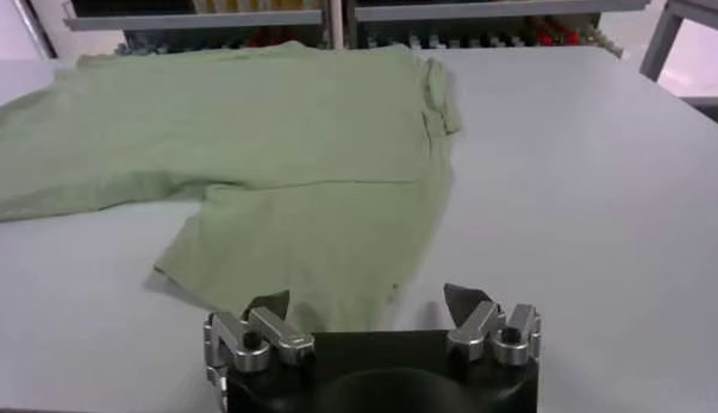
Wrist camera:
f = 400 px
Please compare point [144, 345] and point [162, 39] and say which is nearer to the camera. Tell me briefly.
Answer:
The nearer one is point [144, 345].
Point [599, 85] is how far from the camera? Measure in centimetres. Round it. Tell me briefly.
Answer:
50 centimeters or so.
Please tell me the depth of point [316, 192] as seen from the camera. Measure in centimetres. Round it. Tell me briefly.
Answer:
It's roughly 34 centimeters from the lens.
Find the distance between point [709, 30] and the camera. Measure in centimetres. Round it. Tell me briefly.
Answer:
Estimated at 172 centimeters.
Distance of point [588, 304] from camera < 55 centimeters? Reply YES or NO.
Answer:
YES
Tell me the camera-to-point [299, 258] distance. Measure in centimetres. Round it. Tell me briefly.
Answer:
Point [299, 258] sits about 28 centimeters away.
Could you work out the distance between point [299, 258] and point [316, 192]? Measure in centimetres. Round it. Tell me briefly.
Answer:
~8 centimeters
